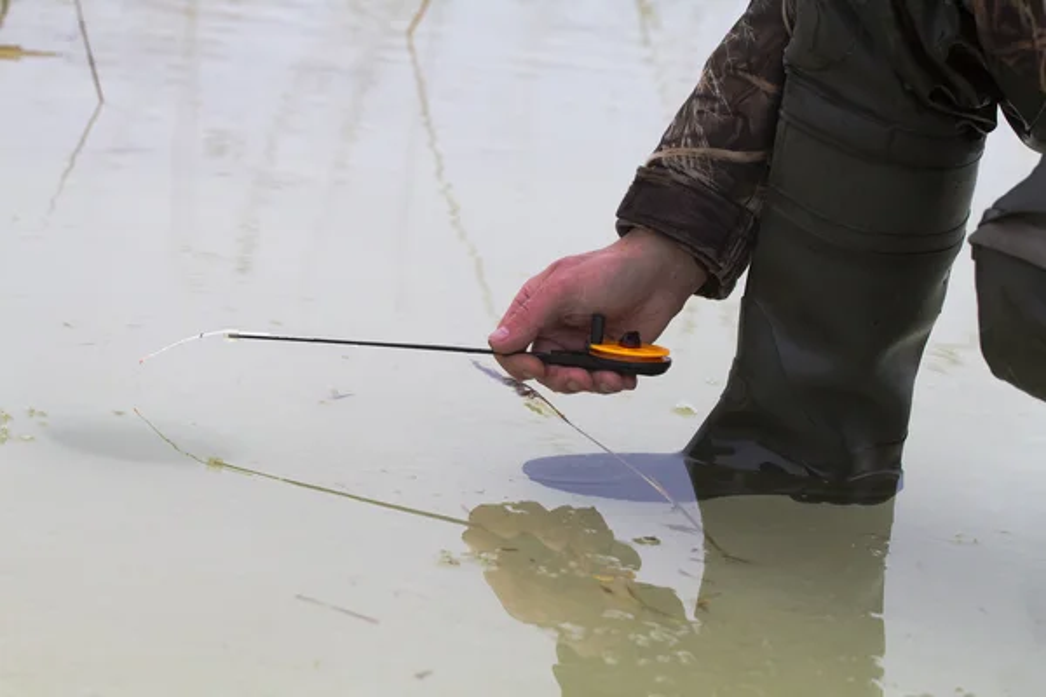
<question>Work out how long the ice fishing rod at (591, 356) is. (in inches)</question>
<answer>15.6 in</answer>
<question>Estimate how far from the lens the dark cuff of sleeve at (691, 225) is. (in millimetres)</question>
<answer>1994 mm</answer>
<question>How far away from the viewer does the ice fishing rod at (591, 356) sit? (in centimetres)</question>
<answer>191.9 cm</answer>
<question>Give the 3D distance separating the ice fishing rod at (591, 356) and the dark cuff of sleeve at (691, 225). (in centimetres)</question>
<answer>15.0 cm</answer>
